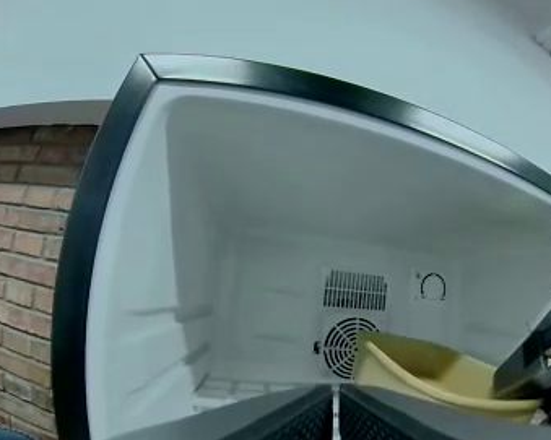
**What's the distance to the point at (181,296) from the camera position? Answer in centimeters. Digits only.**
17.3

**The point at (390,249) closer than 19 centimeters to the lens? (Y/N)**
N.

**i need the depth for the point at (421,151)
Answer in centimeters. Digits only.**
11.6

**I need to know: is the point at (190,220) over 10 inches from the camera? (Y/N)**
N.

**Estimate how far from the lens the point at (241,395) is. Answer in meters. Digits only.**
0.236

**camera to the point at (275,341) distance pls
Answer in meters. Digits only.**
0.281

